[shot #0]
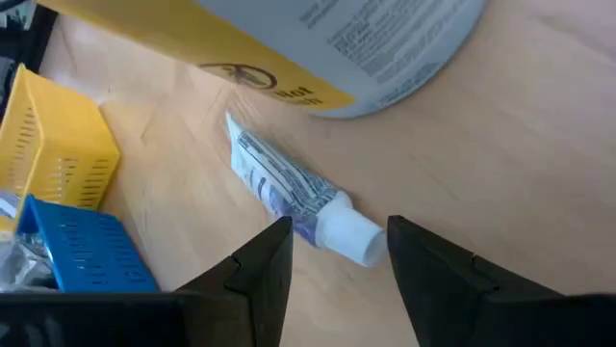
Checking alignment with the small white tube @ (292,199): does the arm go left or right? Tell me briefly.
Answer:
Left!
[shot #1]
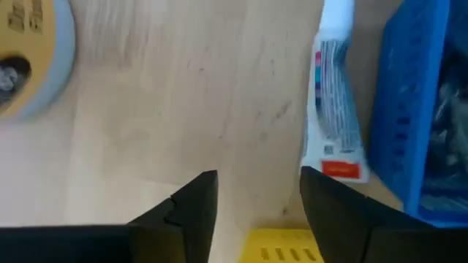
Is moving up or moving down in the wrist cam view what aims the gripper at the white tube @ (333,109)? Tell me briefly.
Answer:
Up, as the camera sees it.
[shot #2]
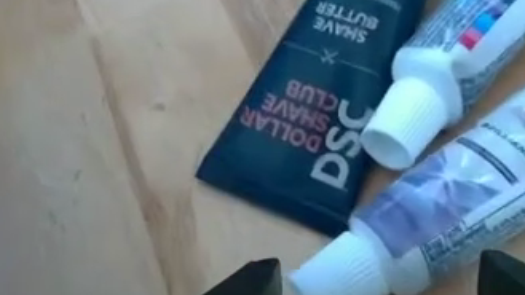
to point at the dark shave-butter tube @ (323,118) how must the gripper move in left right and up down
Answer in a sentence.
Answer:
Correction is 1.2 centimetres to the left and 2.3 centimetres up.
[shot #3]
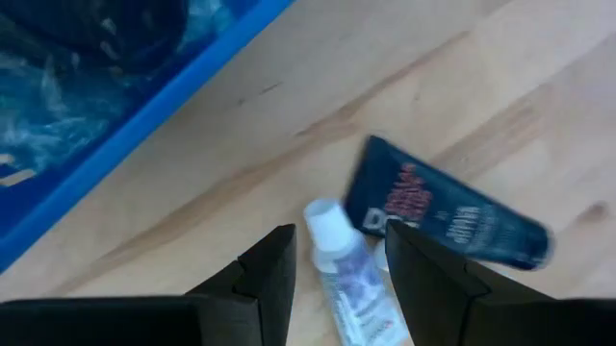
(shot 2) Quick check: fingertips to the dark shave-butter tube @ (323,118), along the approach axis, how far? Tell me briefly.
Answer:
4.1 centimetres or so.
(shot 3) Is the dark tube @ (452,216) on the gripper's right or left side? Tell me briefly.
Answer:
Right, no doubt.
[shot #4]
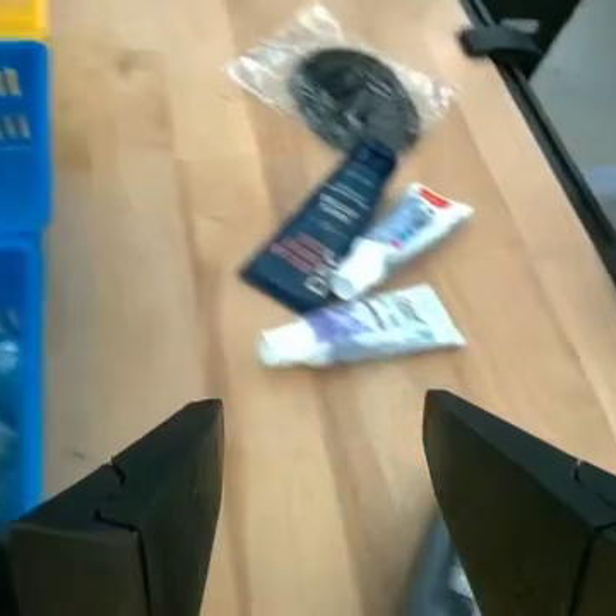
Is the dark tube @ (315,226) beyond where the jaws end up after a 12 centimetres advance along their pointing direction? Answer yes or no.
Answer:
Yes
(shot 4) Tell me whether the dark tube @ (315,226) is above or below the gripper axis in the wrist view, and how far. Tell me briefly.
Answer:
Looks like 0.2 centimetres up.
